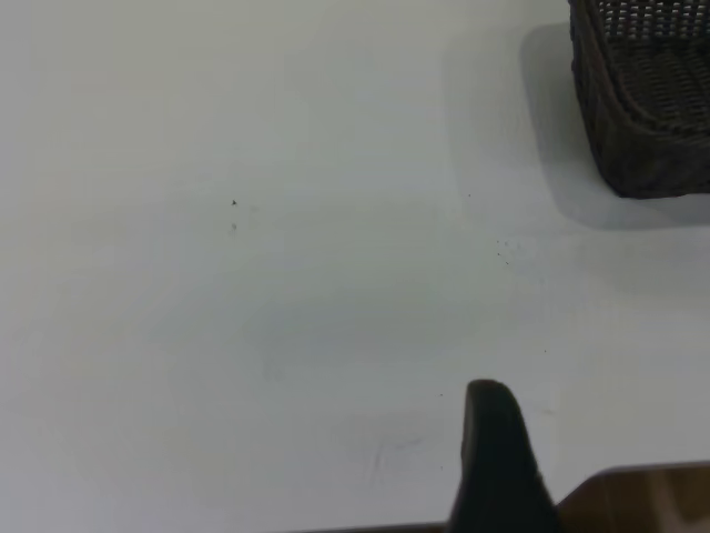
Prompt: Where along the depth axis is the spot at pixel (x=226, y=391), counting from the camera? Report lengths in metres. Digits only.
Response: 0.448

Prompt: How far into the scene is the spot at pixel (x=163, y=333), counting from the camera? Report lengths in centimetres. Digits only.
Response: 46.7

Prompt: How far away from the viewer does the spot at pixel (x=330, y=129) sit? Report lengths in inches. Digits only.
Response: 21.4

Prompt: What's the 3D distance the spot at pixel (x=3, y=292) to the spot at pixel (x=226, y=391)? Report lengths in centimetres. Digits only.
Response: 17.8

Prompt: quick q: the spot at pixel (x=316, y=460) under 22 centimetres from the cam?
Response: No

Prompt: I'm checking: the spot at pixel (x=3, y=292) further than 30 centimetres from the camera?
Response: Yes

